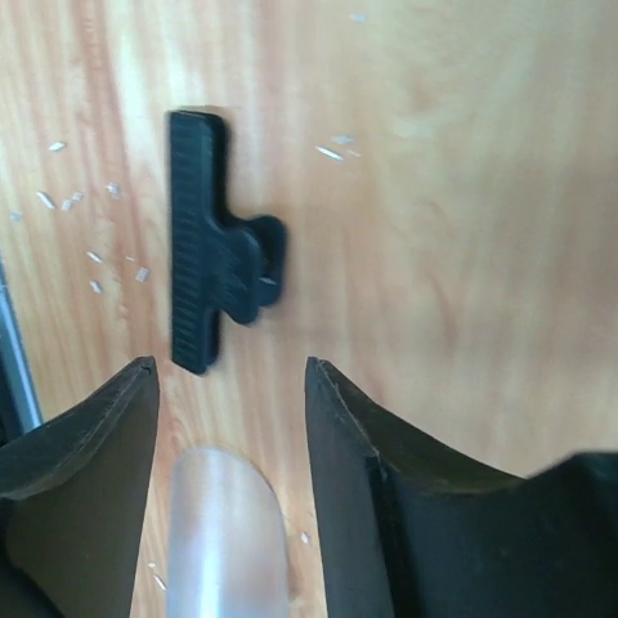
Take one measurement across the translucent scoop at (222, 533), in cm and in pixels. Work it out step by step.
True size: about 5.6 cm
Edges: (169, 533), (283, 533)
Apparent size = 283 - 169 = 114 px
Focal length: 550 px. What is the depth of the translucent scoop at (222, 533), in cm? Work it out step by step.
Depth = focal length * true size / apparent size = 550 * 5.6 / 114 = 27.0 cm
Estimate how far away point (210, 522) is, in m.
0.26
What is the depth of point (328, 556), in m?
0.12
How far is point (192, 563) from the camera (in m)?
0.26
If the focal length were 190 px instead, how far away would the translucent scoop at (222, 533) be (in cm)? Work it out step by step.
Depth = focal length * true size / apparent size = 190 * 5.6 / 114 = 9.3 cm
